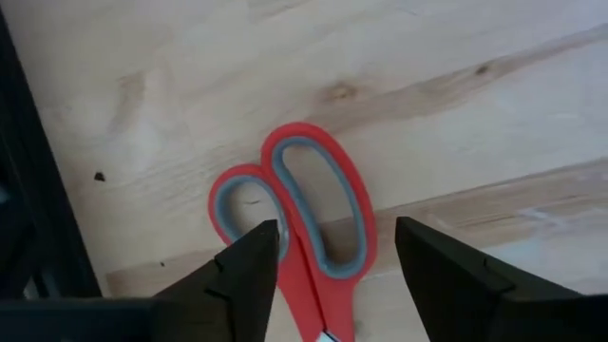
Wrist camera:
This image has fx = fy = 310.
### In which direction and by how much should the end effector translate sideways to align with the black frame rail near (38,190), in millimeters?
150 millimeters left

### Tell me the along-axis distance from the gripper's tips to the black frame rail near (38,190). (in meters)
~0.049 meters

